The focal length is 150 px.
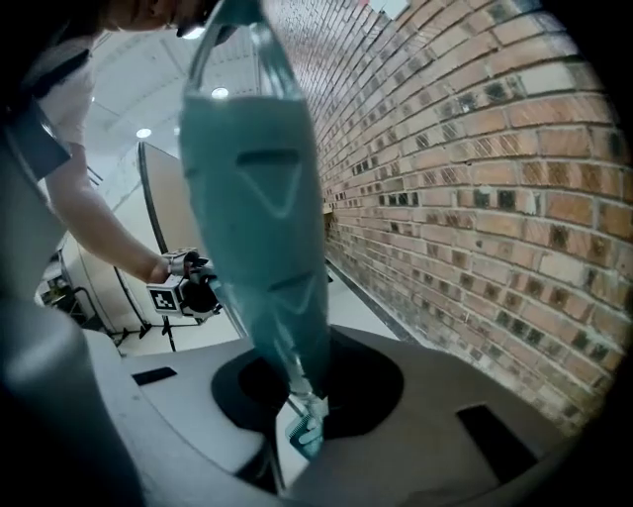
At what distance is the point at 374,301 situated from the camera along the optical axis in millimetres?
928

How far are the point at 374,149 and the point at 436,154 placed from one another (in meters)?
0.30

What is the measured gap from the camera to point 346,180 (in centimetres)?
86.8

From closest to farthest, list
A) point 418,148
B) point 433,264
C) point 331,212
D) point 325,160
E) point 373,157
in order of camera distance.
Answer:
point 418,148 < point 433,264 < point 373,157 < point 325,160 < point 331,212

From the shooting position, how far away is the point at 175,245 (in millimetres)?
1094

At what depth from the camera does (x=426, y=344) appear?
20.32 inches

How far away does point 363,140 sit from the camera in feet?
1.91

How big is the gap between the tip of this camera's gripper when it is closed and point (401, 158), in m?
0.61

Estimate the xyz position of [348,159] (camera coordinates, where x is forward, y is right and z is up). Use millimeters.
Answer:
(763, 211, 523)

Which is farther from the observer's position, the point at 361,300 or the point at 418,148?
the point at 361,300

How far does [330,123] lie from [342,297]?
1.30m

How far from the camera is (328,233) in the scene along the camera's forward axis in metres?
1.52

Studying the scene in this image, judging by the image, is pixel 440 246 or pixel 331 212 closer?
pixel 440 246

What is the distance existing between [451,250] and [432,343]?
42.9cm

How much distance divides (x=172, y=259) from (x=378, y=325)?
1.04 m

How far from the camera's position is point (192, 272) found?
0.819 ft

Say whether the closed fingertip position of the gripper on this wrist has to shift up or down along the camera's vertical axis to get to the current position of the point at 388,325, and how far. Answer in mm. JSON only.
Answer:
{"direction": "down", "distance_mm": 399}

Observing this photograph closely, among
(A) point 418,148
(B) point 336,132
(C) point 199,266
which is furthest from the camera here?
(B) point 336,132

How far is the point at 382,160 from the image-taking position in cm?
53.2

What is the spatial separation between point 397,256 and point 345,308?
0.62 m

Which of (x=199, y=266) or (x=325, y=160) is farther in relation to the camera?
(x=325, y=160)

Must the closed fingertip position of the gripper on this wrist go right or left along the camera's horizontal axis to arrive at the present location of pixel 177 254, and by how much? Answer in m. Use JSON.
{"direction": "left", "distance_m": 0.268}

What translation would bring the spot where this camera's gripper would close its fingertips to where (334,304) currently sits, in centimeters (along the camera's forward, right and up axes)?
(105.9, 19.4, -37.6)

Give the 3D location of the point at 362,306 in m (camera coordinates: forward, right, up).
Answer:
(1.059, 0.383, -0.414)

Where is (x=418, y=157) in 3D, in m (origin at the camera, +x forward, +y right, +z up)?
(0.372, 0.343, 0.300)

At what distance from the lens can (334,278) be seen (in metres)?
1.55

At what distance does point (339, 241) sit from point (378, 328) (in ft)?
2.48
